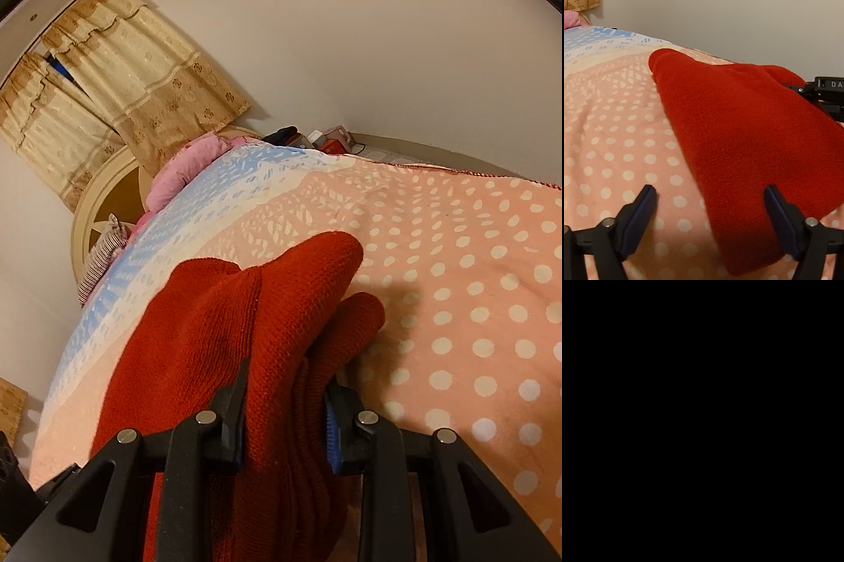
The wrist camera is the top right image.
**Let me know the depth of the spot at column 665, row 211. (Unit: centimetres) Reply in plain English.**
From where the picture was taken, the spot at column 665, row 211 is about 11.9 centimetres away.

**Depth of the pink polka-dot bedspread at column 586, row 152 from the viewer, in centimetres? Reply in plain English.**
The pink polka-dot bedspread at column 586, row 152 sits 14.6 centimetres from the camera.

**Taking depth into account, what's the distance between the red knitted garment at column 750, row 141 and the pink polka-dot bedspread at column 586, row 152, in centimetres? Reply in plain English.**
Going straight from the red knitted garment at column 750, row 141 to the pink polka-dot bedspread at column 586, row 152 covers 15.7 centimetres.

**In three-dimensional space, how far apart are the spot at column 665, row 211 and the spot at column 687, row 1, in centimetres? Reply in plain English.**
The segment joining the spot at column 665, row 211 and the spot at column 687, row 1 has a length of 157.5 centimetres.

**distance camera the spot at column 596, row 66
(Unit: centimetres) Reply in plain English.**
In this image, the depth of the spot at column 596, row 66 is roughly 29.9 centimetres.

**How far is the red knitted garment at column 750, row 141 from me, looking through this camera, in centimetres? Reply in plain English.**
The distance from the camera to the red knitted garment at column 750, row 141 is 13.3 centimetres.

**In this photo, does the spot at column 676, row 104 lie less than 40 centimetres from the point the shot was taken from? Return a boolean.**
true

